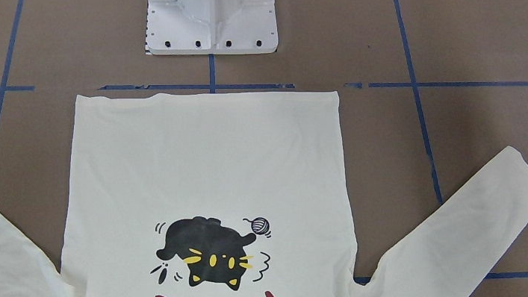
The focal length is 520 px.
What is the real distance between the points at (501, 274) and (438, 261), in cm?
10.6
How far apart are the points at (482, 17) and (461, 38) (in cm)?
9.4
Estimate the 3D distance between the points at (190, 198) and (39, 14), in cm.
53.2
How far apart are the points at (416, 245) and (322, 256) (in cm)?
16.4
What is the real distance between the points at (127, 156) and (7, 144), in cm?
21.8
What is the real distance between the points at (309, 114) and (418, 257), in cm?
33.1
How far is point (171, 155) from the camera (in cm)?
92.6
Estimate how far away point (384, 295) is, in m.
0.839
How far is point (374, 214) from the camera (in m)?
0.905
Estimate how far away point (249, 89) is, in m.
1.003
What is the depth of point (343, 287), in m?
0.835
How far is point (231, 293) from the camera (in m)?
0.826
